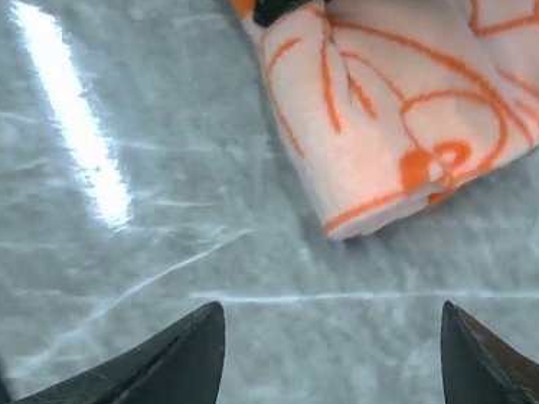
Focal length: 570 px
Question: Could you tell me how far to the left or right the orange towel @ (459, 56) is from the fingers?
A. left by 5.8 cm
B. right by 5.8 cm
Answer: B

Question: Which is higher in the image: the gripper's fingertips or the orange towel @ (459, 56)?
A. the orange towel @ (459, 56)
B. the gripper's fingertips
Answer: A

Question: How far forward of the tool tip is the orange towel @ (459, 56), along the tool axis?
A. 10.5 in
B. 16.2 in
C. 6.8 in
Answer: C

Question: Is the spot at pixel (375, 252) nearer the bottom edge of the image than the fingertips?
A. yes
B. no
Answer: B

